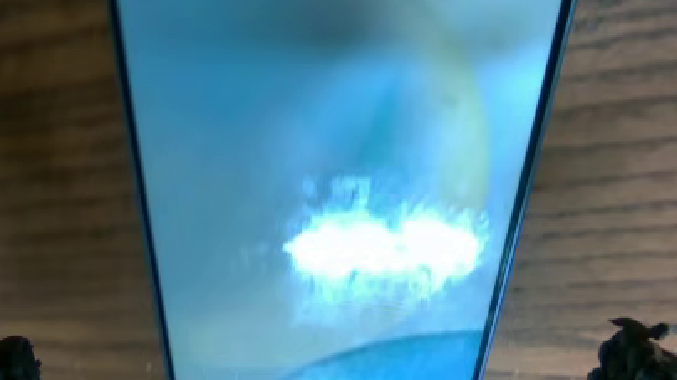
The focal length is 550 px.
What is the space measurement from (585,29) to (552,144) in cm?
2.3

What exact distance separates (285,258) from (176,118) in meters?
0.036

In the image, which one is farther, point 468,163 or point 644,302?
point 644,302

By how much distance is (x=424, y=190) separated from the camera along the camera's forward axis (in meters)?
0.104

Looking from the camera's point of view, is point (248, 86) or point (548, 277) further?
point (548, 277)

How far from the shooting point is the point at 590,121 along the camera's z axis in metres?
0.107

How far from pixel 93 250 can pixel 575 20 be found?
0.109 metres

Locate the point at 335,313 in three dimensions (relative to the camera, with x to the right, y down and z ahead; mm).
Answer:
(-1, 27, 120)

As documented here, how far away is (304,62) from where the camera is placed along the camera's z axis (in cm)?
9.0

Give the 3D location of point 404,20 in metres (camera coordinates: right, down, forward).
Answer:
(0.010, -0.027, 0.087)

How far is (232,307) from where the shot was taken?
11.8 cm

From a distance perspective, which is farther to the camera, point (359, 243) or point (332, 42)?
point (359, 243)

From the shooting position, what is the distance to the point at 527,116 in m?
0.096

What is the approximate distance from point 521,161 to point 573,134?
1.6cm

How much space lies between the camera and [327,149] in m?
0.098

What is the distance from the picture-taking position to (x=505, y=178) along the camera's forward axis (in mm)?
102

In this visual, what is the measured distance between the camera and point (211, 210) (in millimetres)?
105

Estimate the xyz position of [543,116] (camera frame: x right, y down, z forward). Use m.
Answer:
(0.035, -0.013, 0.096)

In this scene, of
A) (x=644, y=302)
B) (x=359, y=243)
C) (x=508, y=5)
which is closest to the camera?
(x=508, y=5)

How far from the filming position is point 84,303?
12.9 cm

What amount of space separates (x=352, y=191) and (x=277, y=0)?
0.038 meters

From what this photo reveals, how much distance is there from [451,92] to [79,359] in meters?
0.115

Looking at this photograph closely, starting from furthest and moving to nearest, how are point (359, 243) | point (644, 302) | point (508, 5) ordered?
point (644, 302) > point (359, 243) > point (508, 5)
